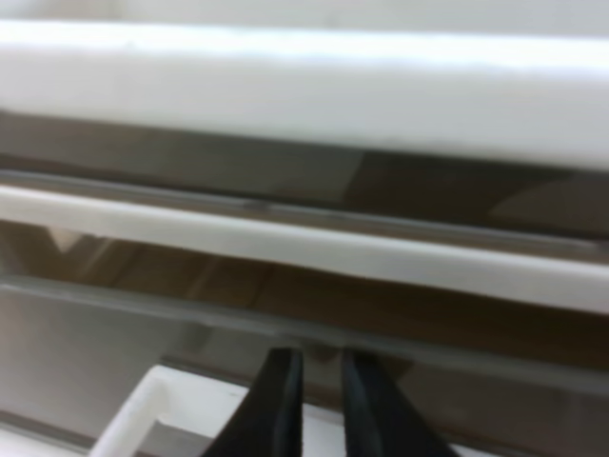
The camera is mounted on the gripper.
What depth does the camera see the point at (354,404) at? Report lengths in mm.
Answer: 102 millimeters.
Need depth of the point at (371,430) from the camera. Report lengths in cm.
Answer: 8.7 centimeters.
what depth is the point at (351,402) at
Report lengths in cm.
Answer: 10.5 centimeters.
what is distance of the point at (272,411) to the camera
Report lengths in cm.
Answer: 9.0 centimeters.
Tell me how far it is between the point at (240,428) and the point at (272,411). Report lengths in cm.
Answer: 0.7 centimeters.
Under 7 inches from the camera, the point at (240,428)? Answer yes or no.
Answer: Yes.
